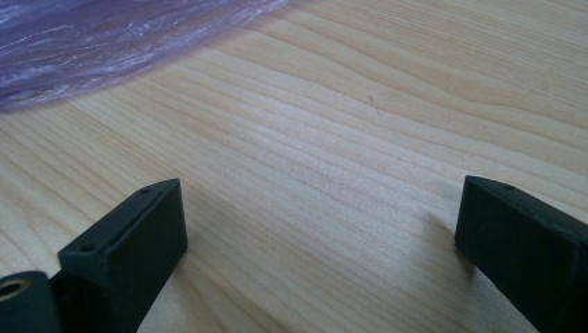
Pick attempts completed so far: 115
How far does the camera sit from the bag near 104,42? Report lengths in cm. 14.2 cm
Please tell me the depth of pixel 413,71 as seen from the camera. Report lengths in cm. 13.3 cm
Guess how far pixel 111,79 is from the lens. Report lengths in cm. 13.1 cm
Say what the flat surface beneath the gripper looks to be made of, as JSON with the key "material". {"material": "light wood or wood-effect laminate"}
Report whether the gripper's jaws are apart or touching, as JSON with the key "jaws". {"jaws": "apart"}
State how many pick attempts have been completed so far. 115 pick attempts have been completed so far.
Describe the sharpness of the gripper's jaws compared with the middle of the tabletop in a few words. Jaws slightly blurry, tabletop sharper
